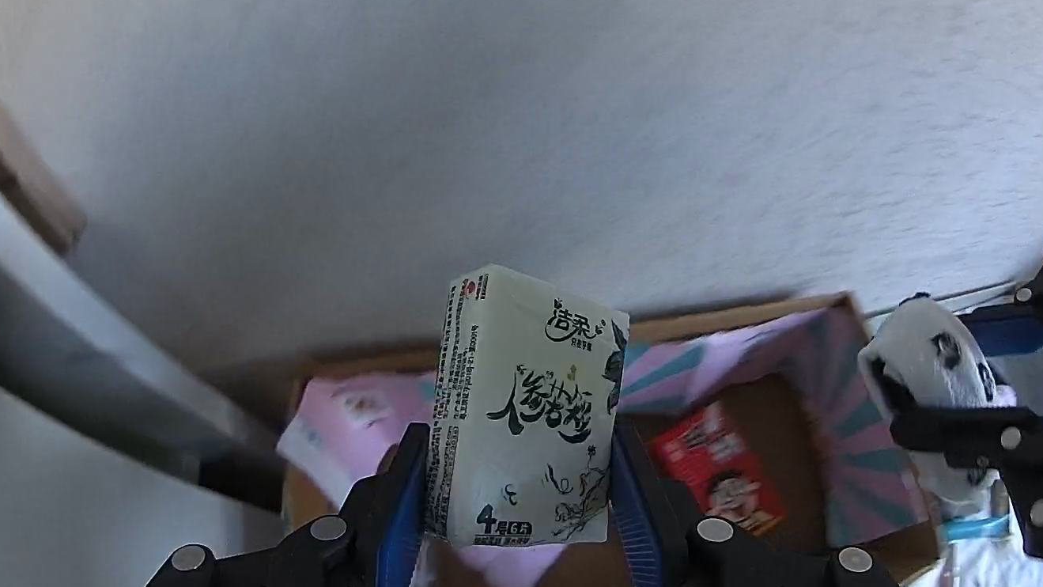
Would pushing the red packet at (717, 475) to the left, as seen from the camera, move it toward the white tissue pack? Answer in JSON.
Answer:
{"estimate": "yes"}
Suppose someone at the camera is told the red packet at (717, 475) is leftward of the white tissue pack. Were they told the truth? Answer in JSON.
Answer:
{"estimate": "no"}
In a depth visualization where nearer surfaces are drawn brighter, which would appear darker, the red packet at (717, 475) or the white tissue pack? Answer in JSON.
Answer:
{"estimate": "the red packet"}
